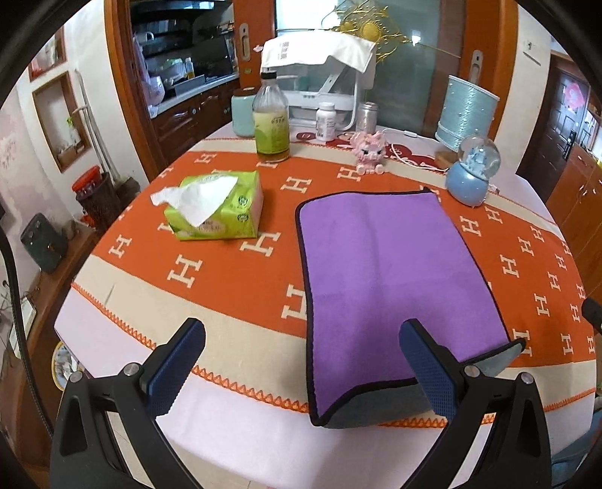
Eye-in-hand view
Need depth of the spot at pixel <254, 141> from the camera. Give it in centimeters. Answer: ~54.7cm
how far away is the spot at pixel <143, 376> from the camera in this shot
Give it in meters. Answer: ~0.062m
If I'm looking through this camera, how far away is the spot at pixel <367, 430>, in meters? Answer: ~0.175m
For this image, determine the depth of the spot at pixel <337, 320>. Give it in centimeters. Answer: ~24.9cm
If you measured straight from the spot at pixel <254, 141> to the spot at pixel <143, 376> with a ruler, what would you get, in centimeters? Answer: ~59.5cm
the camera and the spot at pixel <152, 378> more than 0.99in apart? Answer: Yep
